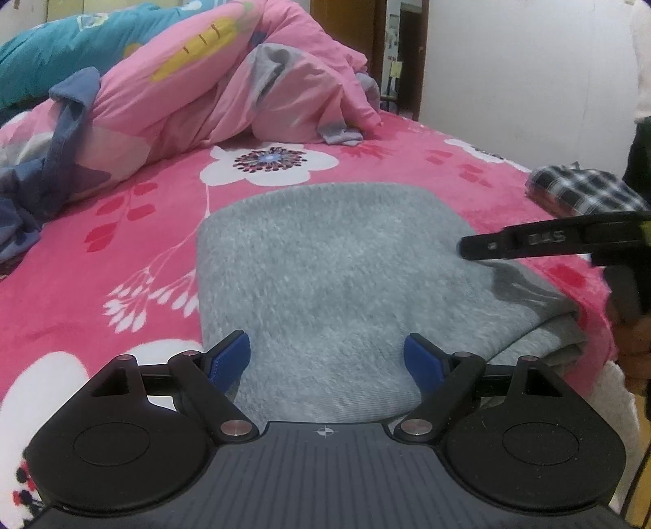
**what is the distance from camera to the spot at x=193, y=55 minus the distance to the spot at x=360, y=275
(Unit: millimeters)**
~226 mm

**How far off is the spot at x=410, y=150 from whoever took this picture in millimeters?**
~622 mm

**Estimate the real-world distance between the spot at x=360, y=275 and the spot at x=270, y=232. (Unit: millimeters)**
~75 mm

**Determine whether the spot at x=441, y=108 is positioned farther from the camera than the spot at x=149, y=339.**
yes

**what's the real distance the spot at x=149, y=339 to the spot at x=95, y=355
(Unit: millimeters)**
~47 mm

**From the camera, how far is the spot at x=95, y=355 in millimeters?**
~165 mm

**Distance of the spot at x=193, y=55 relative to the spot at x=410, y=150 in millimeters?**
~494 mm

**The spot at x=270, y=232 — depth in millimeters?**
~218 mm

